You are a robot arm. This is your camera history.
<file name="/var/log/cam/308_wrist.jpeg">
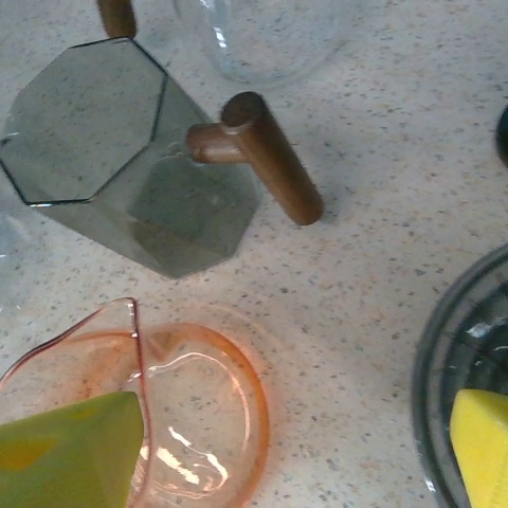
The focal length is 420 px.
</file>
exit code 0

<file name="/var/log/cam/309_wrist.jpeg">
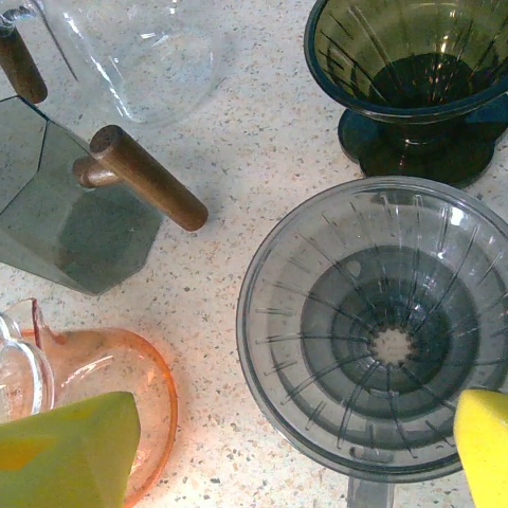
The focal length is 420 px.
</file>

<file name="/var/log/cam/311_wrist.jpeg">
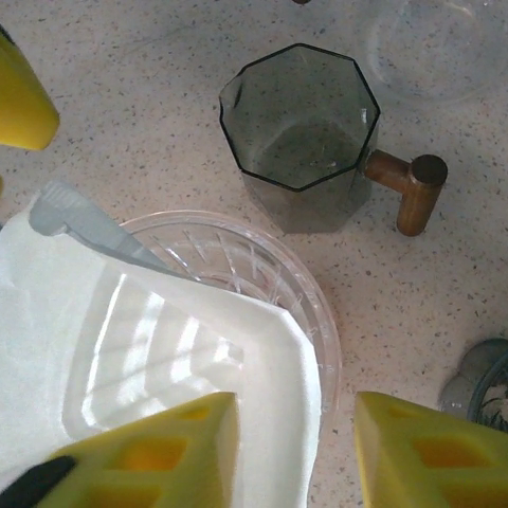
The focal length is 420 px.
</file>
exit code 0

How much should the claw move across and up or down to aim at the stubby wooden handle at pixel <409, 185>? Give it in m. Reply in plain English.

That's 0.060 metres right and 0.011 metres up.

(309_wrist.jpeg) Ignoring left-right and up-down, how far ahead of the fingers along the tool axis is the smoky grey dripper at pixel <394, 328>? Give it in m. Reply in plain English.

Looks like 0.110 metres.

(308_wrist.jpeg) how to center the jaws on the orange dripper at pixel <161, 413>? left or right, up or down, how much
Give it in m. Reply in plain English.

Shift 0.071 metres left and 0.102 metres down.

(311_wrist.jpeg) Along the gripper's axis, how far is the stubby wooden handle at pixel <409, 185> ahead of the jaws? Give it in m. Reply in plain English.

Roughly 0.141 metres ahead of the tips.

